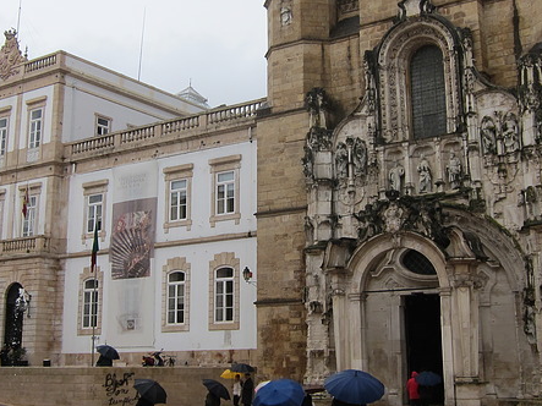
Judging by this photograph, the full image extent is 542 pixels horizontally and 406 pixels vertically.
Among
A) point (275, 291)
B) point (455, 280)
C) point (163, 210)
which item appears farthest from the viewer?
point (163, 210)

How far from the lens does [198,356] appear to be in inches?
1174

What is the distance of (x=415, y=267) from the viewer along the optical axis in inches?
938

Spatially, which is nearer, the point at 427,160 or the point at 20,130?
the point at 427,160

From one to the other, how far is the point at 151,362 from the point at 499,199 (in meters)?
12.7

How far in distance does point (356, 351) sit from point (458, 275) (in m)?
3.76

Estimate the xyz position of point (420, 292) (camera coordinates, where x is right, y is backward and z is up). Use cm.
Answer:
(418, -2335, -252)

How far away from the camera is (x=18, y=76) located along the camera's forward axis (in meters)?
37.5

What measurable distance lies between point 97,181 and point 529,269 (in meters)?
18.6

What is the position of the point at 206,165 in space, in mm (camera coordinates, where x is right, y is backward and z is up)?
(-2426, -31121, 1400)

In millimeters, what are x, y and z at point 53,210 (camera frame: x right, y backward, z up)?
(-9041, -34647, -324)

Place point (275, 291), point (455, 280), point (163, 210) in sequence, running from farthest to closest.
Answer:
1. point (163, 210)
2. point (275, 291)
3. point (455, 280)

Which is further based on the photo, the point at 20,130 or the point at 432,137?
the point at 20,130

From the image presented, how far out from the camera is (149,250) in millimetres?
31853

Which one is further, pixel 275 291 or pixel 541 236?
pixel 275 291

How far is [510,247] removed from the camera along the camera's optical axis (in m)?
22.7

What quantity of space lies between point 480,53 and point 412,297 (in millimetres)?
7563

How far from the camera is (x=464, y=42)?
24.5 metres

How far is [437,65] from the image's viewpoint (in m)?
25.6

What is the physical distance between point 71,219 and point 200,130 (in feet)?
23.8

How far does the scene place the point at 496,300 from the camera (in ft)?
75.4

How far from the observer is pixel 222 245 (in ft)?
98.7

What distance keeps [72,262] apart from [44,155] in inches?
194
